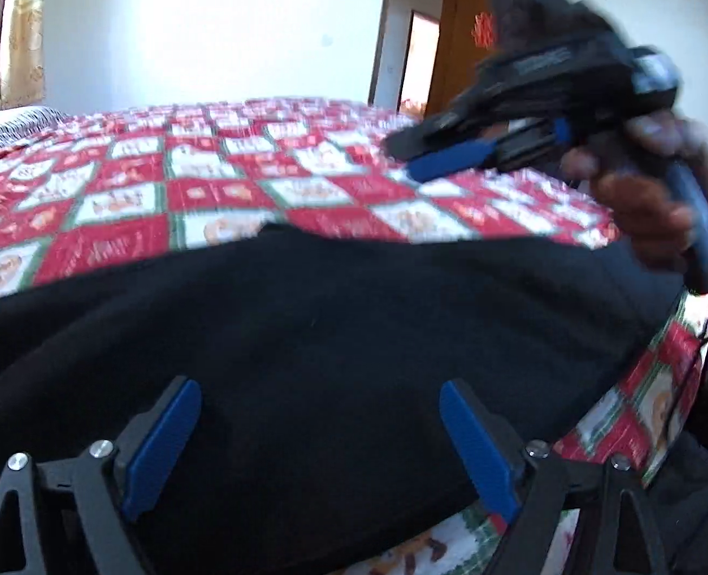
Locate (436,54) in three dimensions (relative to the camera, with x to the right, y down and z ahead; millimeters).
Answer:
(849, -2183, 2513)

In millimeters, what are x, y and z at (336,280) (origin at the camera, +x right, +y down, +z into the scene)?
(-9, -3, 169)

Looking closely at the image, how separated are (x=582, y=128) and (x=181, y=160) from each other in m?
0.424

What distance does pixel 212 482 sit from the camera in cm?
8.6

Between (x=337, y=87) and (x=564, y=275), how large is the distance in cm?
247.4

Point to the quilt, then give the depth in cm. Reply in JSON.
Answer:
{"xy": [231, 202], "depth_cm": 26.5}

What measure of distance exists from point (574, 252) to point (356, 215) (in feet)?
0.759

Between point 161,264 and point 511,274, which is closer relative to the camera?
point 161,264

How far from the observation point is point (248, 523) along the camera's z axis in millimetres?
82

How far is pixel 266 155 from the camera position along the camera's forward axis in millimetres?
437

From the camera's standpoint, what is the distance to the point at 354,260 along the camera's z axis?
0.605 ft

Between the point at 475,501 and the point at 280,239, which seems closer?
the point at 475,501

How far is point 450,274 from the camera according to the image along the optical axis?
20.6 centimetres

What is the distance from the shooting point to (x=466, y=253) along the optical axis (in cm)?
23.2

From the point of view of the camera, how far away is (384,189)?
1.219 ft

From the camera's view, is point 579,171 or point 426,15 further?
point 426,15

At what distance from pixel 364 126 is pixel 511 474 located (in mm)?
824

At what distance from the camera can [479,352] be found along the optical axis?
16.4 cm
